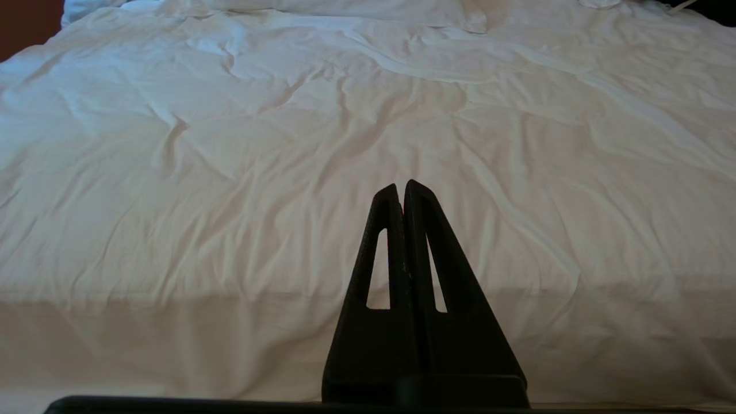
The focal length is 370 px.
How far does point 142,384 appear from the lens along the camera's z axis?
468 mm

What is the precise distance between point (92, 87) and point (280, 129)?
408mm

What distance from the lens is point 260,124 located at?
0.558 metres

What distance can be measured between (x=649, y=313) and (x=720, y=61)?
59.7cm

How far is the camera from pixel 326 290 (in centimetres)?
37.8

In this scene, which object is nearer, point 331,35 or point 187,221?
point 187,221

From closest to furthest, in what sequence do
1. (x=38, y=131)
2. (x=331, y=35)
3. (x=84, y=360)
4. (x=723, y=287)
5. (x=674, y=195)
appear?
(x=723, y=287)
(x=674, y=195)
(x=84, y=360)
(x=38, y=131)
(x=331, y=35)

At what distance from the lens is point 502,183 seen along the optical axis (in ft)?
1.438

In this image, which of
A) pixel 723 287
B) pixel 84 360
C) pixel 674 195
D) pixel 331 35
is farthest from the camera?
pixel 331 35

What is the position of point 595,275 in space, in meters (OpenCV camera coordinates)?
(0.227, 0.064, 0.366)

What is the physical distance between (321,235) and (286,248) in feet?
0.127

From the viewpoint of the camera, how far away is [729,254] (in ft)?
1.191

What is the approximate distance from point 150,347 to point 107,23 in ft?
3.019

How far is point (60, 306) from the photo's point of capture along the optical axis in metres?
0.394

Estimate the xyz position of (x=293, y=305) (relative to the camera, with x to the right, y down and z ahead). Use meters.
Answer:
(-0.076, 0.098, 0.384)

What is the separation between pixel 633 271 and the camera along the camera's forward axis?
0.365 m

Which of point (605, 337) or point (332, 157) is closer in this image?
point (605, 337)

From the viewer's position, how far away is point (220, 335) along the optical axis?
0.406 m

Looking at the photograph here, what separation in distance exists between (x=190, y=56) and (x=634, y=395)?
0.936 metres

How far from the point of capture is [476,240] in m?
0.390

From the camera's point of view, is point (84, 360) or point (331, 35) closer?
point (84, 360)

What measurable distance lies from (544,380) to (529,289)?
149 mm

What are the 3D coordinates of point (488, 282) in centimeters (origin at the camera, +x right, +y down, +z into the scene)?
(12.1, 7.2, 37.1)
